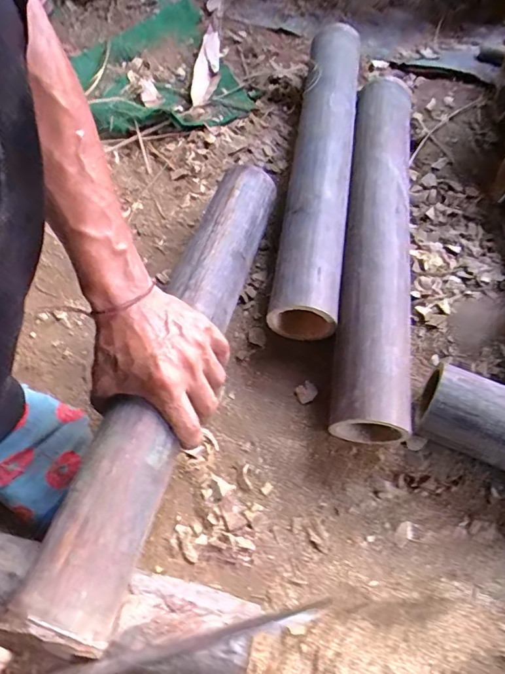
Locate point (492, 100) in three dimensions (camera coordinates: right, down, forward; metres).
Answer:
(0.343, -0.338, 0.641)

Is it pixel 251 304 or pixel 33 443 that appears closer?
pixel 33 443

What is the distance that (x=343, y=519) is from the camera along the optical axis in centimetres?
41.5

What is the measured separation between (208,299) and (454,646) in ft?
1.175

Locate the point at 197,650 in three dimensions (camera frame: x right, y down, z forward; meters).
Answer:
(-0.039, 0.219, 0.315)

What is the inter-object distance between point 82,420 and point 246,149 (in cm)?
42.3

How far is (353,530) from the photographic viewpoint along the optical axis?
1.347 feet

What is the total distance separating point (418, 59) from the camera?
70.7 centimetres

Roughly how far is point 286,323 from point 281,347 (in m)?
0.033

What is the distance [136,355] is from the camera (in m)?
0.350

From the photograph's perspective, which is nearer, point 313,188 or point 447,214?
point 313,188

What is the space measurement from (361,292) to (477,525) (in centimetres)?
24.1

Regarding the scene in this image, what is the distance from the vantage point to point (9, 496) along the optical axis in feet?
1.311

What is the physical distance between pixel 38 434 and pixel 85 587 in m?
0.178

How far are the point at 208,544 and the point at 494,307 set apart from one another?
38.9 cm

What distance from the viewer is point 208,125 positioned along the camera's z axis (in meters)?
0.657

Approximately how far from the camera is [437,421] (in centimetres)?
39.4

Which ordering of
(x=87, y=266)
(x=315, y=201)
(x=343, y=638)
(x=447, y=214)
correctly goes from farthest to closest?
(x=447, y=214)
(x=315, y=201)
(x=343, y=638)
(x=87, y=266)

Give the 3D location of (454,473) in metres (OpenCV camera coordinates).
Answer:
(0.194, 0.131, 0.432)

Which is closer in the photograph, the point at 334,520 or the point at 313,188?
the point at 334,520

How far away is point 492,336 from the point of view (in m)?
0.473

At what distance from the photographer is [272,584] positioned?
0.393m

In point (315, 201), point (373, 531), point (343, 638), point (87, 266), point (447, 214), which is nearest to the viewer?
point (87, 266)
